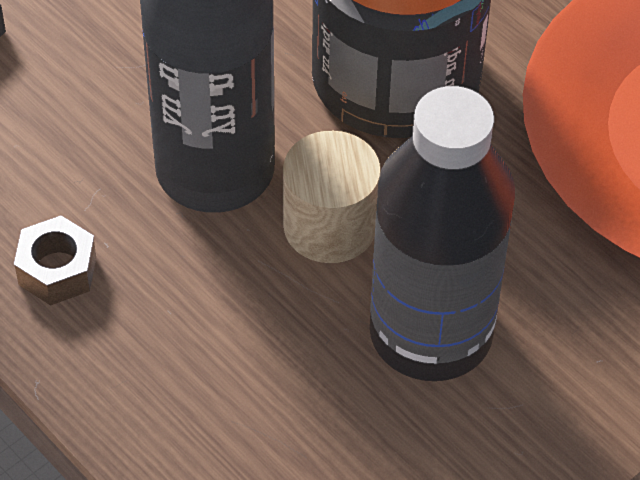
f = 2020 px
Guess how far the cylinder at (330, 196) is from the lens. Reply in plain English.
That's 87.6 cm.

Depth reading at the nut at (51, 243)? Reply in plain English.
It's about 90.2 cm away.

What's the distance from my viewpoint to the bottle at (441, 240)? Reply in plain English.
Estimated at 78.7 cm.

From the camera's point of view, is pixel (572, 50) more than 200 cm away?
no

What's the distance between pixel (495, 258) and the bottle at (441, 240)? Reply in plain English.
Straight line: 3.5 cm.

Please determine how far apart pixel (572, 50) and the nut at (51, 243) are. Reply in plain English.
Estimated: 26.4 cm.

